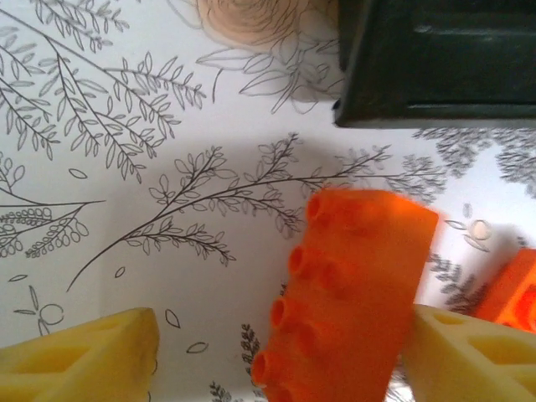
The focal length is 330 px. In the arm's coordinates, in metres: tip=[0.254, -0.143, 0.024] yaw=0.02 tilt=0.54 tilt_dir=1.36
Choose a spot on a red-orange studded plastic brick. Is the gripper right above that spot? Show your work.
Red-orange studded plastic brick: at (352, 285)
Where the gripper would land: (277, 320)
Error right in the image ≈ 0.015 m
Error up in the image ≈ 0.013 m
Image right, in the arm's axes = (cos(yaw), sin(yaw)) = (cos(0.02), sin(0.02)) = (1.000, 0.020)
Image up, in the arm's axes = (-sin(yaw), cos(yaw)) = (-0.020, 1.000)
Move = error right · image right + error up · image up = 0.015 · (1.000, 0.020) + 0.013 · (-0.020, 1.000) = (0.015, 0.013) m
New position = tip + move = (0.254, -0.143) + (0.015, 0.013) = (0.269, -0.130) m
Length of the move = √(0.015² + 0.013²) = 0.01985 m
Lined up (within 0.02 m)? 0.01985 < 0.02, so yes
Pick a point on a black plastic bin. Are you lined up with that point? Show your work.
Black plastic bin: at (435, 59)
Where the gripper would land: (277, 320)
Error right in the image ≈ 0.033 m
Error up in the image ≈ 0.063 m
Image right, in the arm's axes = (cos(yaw), sin(yaw)) = (cos(0.02), sin(0.02)) = (1.000, 0.020)
Image up, in the arm's axes = (-sin(yaw), cos(yaw)) = (-0.020, 1.000)
Move = error right · image right + error up · image up = 0.033 · (1.000, 0.020) + 0.063 · (-0.020, 1.000) = (0.032, 0.064) m
New position = tip + move = (0.254, -0.143) + (0.032, 0.064) = (0.286, -0.079) m
Length of the move = √(0.032² + 0.064²) = 0.072 m
Lined up (within 0.02 m)? 0.072 ≥ 0.02, so no
